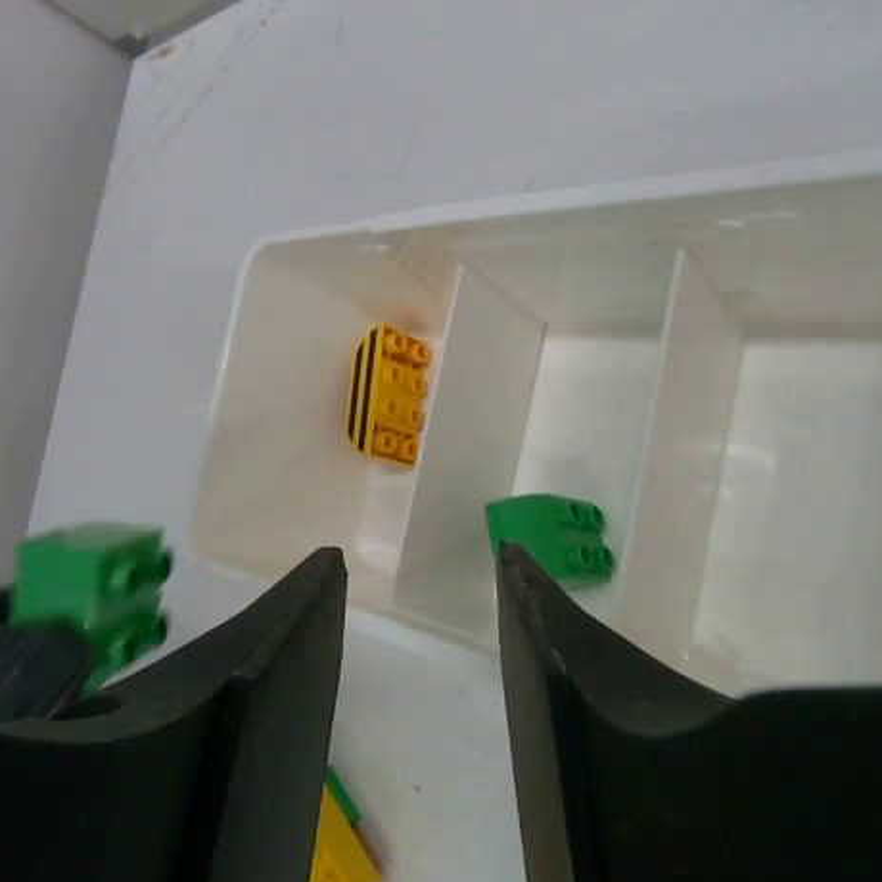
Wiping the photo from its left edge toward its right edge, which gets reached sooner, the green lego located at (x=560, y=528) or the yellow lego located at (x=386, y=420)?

The yellow lego.

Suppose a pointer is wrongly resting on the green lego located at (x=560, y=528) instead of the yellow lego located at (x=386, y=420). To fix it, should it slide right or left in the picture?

Left.

